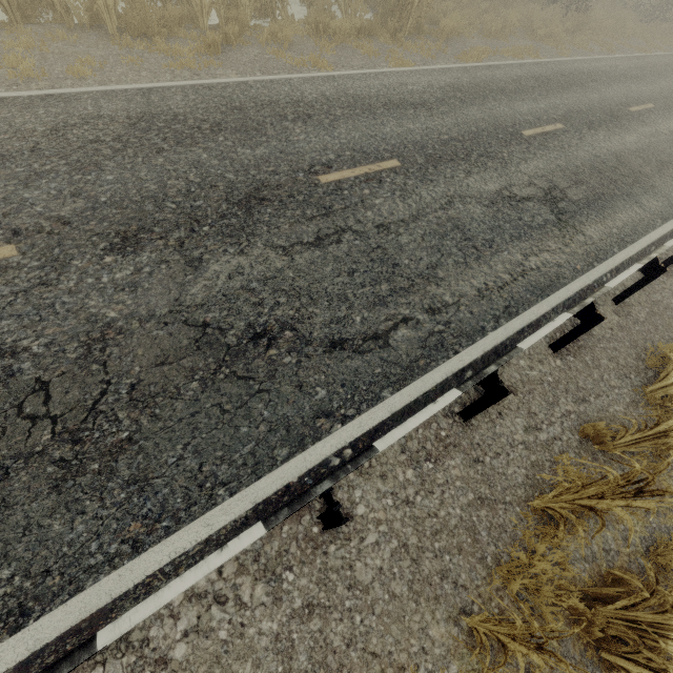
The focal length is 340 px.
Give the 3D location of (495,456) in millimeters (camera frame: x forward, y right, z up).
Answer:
(3900, 1847, -1396)

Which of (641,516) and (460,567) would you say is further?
(641,516)

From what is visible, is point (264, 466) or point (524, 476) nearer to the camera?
point (264, 466)

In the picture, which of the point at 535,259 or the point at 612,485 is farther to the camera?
the point at 535,259

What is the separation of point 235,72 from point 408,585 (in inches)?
382

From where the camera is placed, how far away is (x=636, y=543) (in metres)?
3.69

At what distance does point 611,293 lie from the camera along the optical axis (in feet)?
19.2

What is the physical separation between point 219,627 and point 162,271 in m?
3.54

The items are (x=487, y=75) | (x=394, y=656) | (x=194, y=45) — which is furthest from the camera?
(x=487, y=75)

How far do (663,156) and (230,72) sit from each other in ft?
37.5

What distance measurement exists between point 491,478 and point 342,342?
2.27 metres

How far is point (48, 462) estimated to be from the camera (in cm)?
284

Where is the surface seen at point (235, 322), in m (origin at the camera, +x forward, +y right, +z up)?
(3.87, -1.17, 0.16)

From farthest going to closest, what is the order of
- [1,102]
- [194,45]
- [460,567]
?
[194,45]
[1,102]
[460,567]

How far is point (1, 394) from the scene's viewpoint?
9.87 ft

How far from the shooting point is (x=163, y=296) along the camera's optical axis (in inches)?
151

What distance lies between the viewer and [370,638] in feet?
9.27

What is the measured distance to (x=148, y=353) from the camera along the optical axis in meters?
3.47

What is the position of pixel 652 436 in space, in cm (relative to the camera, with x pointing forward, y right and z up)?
(380, 357, -113)

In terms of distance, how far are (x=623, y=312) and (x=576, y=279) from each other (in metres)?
0.98

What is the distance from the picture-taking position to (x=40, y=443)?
2.89m

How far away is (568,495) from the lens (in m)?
3.18

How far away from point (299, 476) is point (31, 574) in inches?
82.1
